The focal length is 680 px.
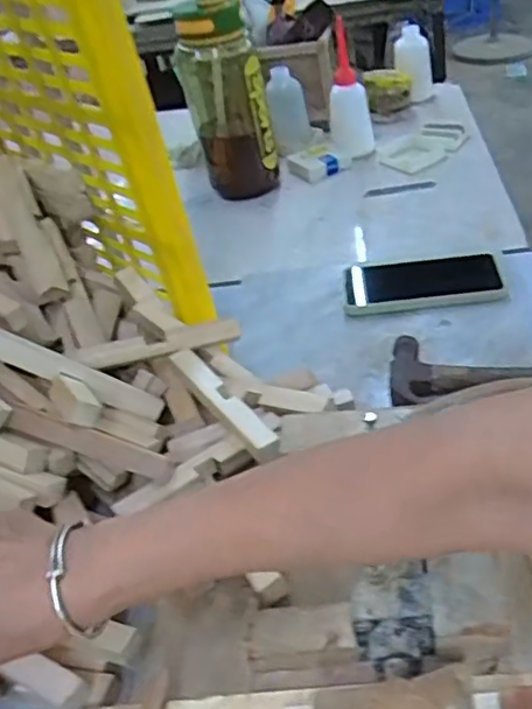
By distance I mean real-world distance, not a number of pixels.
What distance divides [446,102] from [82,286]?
0.782 meters

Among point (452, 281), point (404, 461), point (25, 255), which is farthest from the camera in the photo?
point (452, 281)

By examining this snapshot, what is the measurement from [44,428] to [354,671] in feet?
0.891

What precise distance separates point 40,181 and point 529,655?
1.782 feet

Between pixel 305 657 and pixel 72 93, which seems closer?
pixel 305 657

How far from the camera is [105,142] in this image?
0.562m

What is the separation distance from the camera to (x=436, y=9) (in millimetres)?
1794

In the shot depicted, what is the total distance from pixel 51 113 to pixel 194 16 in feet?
1.121

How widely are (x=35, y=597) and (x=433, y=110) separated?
3.319ft

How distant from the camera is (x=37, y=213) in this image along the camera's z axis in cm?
63.4

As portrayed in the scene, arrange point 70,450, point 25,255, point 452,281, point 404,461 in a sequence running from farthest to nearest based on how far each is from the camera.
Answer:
point 452,281, point 25,255, point 70,450, point 404,461

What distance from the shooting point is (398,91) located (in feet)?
3.597

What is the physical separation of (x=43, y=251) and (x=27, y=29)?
16.3 cm

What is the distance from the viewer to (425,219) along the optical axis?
2.826 feet

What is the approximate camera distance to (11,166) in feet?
2.121

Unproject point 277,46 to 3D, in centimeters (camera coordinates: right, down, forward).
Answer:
(2.6, -46.0, 109.2)

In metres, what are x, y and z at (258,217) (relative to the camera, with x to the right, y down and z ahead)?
(-0.004, -0.178, 0.941)

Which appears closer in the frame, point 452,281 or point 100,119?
point 100,119

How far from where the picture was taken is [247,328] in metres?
0.703

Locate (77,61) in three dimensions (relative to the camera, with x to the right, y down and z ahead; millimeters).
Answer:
(-126, -201, 525)

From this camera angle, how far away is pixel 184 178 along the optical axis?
3.366 ft

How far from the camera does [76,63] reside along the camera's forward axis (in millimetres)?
529

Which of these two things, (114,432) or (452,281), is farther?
(452,281)
